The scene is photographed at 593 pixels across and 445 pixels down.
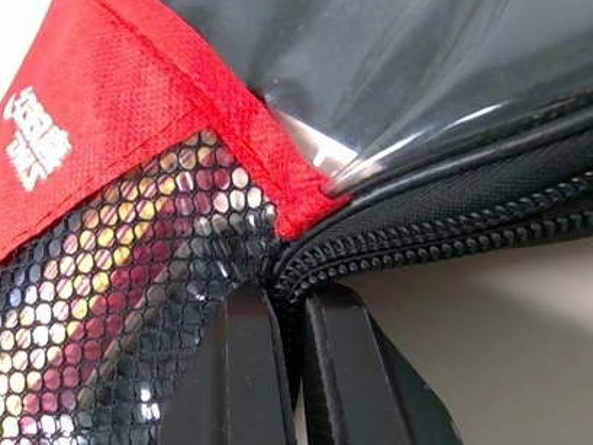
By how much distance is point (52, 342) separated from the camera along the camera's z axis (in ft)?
0.420

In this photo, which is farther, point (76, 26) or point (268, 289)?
point (76, 26)

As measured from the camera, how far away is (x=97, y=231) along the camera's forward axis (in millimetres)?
115

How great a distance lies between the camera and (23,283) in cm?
12.2

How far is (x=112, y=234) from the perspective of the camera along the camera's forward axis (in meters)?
0.119

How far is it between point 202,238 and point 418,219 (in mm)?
40

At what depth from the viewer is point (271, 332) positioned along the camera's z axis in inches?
2.91

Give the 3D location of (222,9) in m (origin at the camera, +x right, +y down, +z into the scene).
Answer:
(-0.015, -0.044, 0.119)

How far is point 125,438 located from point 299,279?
1.90 inches

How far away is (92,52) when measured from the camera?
0.123 m

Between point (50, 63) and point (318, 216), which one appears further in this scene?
point (50, 63)

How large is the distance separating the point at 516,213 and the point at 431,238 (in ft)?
0.036

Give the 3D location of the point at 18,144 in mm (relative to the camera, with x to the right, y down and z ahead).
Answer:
(-69, -20, 135)

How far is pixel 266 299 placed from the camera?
0.270 feet

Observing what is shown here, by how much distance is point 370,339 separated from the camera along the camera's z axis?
0.073 meters
